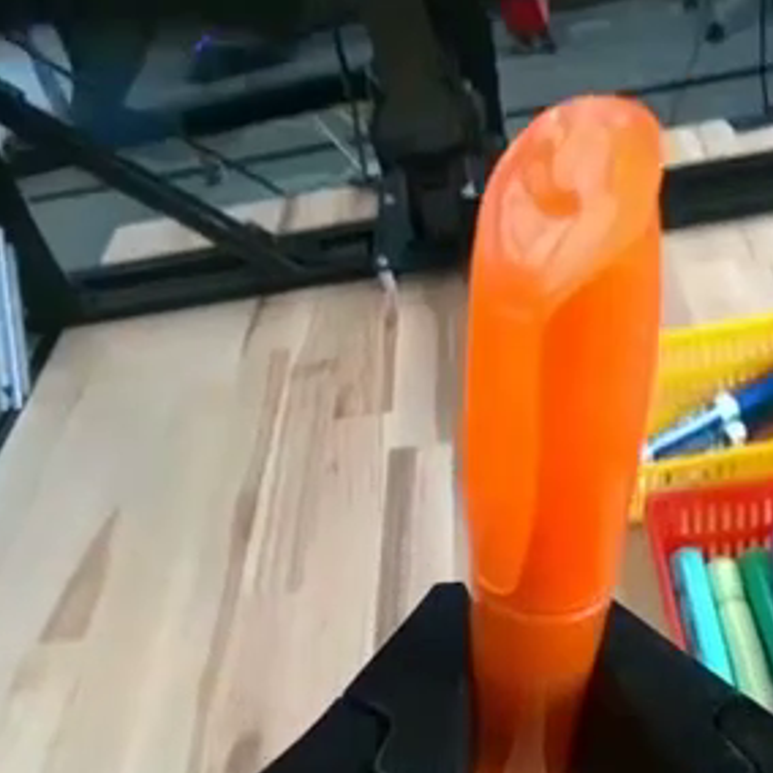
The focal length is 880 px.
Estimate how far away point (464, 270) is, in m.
0.75
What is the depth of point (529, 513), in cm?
7.3
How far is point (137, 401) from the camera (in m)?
0.70
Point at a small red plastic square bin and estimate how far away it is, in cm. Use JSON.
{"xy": [719, 518], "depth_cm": 45.4}
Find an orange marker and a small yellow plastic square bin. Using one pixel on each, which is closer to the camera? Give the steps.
Orange marker: pixel (567, 238), depth ≈ 6.3 cm
Small yellow plastic square bin: pixel (719, 355), depth ≈ 54.3 cm
Comparison: 6.3 < 54.3
Closer to the camera: orange marker
